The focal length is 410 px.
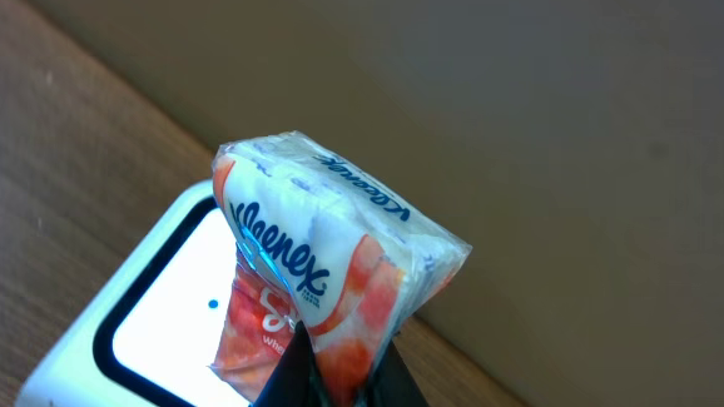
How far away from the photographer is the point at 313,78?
0.722 ft

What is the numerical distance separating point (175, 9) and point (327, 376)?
223mm

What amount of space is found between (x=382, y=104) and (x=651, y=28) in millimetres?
117

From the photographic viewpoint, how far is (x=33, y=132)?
228 millimetres

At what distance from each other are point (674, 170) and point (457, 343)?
0.700 feet

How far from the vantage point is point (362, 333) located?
0.075 metres

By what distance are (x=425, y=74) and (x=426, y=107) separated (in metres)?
0.018

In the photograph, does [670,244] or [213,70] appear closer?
[670,244]

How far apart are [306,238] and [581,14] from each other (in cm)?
14.8

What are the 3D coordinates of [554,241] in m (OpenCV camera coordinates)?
(0.111, 0.022, 0.240)

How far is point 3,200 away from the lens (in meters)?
0.206

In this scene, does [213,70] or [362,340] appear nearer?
[362,340]

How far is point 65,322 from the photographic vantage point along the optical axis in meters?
0.200

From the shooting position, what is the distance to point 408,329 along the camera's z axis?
0.330 m

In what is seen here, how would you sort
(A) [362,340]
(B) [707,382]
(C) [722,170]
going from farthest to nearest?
(B) [707,382] > (C) [722,170] > (A) [362,340]

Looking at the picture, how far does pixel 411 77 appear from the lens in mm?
201

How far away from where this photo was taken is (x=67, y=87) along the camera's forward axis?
0.823 ft

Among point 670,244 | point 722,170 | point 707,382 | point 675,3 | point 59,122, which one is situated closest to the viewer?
point 675,3

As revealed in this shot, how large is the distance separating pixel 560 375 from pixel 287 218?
0.327 metres

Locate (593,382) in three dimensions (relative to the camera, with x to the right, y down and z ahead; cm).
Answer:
(17.7, 13.8, 31.9)

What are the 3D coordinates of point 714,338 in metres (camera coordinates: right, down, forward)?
(0.208, 0.080, 0.248)

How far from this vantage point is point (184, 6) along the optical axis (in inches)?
8.53

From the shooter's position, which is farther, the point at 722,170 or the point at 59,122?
the point at 59,122
